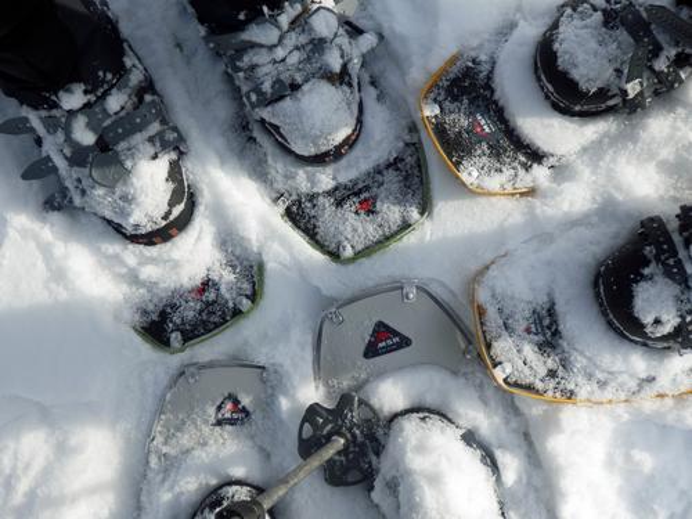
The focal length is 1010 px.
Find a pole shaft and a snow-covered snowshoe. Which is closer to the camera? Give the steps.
Pole shaft: at (301, 472), depth ≈ 121.6 cm
Snow-covered snowshoe: at (386, 335), depth ≈ 137.8 cm
Depths: 121.6 < 137.8
Closer: pole shaft
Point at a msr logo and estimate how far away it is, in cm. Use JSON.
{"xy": [385, 341], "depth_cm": 137.9}
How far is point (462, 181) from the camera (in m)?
1.351
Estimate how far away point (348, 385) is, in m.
1.384
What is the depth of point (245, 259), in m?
1.392
